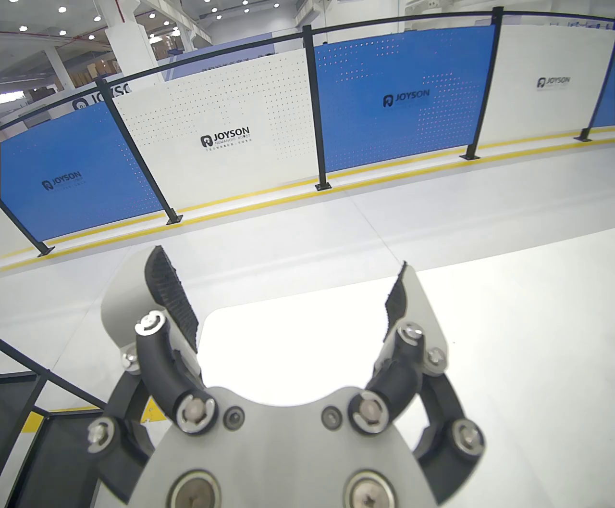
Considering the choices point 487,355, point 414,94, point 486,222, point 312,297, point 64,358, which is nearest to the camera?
point 487,355

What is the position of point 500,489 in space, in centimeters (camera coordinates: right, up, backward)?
(23.0, -25.5, -21.5)

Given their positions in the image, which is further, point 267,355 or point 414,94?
point 414,94

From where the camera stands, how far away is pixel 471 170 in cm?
187.2

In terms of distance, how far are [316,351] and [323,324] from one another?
5.0 centimetres

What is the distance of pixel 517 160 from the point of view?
73.50 inches

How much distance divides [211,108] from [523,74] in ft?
8.42

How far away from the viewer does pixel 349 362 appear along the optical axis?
0.35m

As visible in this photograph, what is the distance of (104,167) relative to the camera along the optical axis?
5.639 feet

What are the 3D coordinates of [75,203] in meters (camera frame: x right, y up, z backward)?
(-1.810, 0.450, -1.822)

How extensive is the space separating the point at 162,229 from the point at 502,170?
9.668 ft

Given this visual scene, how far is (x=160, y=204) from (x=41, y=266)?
1209 millimetres

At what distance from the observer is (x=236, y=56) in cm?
145.5

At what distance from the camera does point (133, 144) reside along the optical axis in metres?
1.69

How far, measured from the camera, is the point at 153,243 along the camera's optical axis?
1893 millimetres

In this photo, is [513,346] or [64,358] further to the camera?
[64,358]

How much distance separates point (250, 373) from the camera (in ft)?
1.20

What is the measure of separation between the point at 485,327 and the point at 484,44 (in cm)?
237.2

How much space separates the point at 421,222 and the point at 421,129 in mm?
971

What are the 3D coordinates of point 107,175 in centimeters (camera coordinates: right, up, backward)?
(-146.8, 64.7, -176.2)

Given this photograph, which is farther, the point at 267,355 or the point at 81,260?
the point at 81,260

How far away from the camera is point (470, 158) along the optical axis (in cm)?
201.5

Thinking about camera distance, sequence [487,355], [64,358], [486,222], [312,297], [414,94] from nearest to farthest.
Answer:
[487,355], [312,297], [64,358], [486,222], [414,94]
